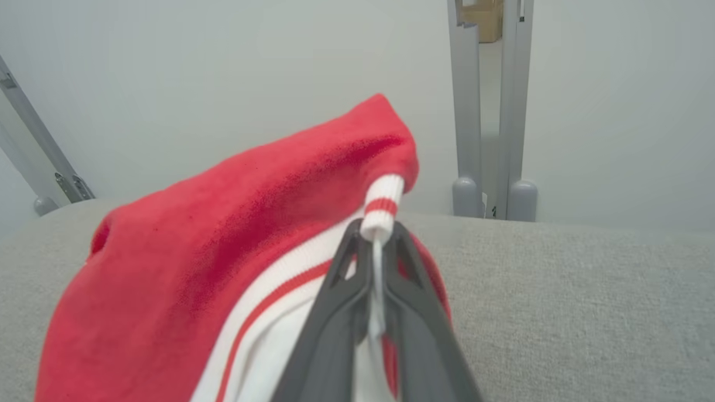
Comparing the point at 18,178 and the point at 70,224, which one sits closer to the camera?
the point at 70,224

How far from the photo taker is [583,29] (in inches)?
17.23

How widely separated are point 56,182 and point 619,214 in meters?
1.181

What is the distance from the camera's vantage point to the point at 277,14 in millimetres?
558

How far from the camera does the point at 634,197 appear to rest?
1.740 ft

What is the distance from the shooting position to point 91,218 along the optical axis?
0.467 metres

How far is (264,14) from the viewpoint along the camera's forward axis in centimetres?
56.5

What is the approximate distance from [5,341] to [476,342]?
1.189 ft

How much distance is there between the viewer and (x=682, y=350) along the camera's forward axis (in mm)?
194

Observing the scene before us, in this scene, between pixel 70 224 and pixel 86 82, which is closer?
pixel 70 224

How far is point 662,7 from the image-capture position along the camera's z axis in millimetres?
399

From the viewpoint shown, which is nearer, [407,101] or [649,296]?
[649,296]

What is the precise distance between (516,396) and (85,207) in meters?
0.562

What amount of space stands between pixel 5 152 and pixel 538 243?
1.040 m

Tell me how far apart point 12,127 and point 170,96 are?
1.396 ft

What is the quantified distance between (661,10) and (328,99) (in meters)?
0.438

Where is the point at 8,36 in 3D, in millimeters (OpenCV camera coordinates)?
(-731, -344, 770)

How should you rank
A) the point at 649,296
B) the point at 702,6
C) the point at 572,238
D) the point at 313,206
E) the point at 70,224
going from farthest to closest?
the point at 70,224 → the point at 702,6 → the point at 572,238 → the point at 649,296 → the point at 313,206

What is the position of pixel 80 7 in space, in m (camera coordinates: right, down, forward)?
(-0.497, -0.348, 0.668)

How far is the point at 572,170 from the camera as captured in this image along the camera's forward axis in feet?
1.771

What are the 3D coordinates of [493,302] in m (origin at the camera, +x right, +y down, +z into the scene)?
(0.087, 0.065, 0.242)

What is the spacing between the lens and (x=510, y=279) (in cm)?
25.8

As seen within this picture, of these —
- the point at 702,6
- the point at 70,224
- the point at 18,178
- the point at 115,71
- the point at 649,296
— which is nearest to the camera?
the point at 649,296
